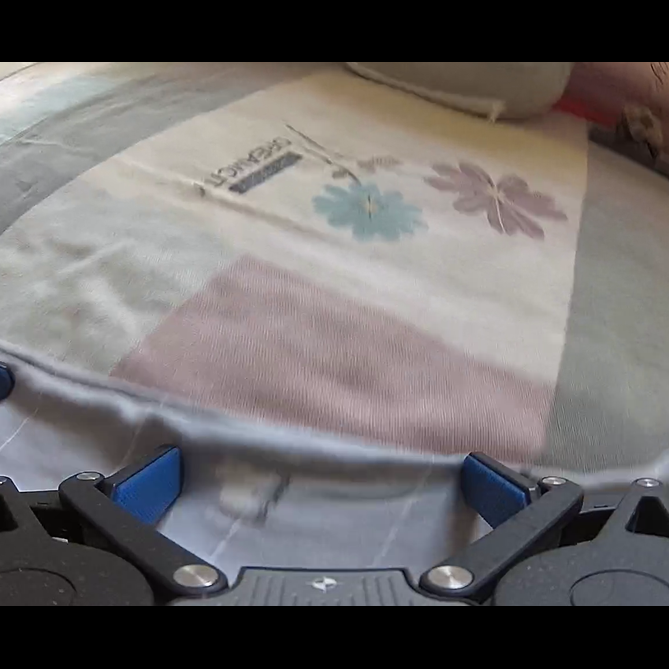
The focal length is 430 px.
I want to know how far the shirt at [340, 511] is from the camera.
It's about 5.2 in away.
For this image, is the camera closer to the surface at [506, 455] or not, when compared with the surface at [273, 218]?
Yes
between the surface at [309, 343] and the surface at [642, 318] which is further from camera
The surface at [642, 318] is more distant.
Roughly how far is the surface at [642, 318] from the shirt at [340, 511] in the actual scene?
Somewhere around 8.7 in.
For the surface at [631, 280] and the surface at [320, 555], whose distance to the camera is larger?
the surface at [631, 280]
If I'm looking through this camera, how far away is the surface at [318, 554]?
The depth is 4.8 in.
